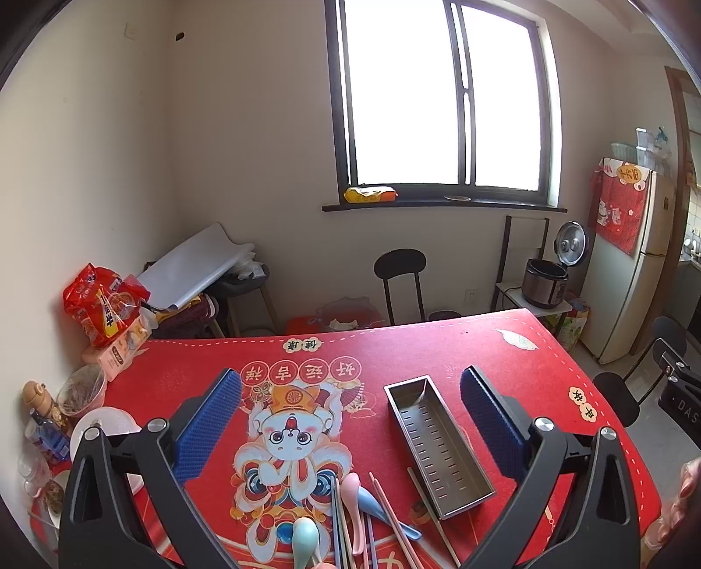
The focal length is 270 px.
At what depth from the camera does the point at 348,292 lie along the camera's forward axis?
1.478 m

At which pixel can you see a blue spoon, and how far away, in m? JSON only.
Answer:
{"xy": [378, 510], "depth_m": 0.308}

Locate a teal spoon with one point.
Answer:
(305,541)

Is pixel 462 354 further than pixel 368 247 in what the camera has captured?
No

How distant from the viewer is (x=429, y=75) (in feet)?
3.504

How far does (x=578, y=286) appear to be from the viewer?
1.519 m

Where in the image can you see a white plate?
[104,427]

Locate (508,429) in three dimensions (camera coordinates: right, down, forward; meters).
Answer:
(0.053, 0.046, 0.069)

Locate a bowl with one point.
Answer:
(83,389)

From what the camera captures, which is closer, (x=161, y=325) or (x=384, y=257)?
(x=161, y=325)

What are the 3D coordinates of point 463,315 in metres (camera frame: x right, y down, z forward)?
(0.751, 0.158, 1.651)

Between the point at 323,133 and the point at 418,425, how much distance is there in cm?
122.2

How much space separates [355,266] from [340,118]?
0.775 metres

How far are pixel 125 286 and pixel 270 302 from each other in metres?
0.795

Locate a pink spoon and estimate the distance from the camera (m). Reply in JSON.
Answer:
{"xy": [352, 494], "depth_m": 0.327}

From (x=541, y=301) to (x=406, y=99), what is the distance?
1.313 m

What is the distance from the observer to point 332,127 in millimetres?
1104

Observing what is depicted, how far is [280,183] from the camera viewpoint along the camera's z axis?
1204mm

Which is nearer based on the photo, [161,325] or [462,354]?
[462,354]

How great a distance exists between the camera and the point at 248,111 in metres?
1.017

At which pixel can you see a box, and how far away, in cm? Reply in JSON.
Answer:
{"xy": [120, 350], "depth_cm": 58.9}

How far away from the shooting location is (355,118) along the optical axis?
1.177 metres

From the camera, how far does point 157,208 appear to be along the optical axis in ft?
3.276
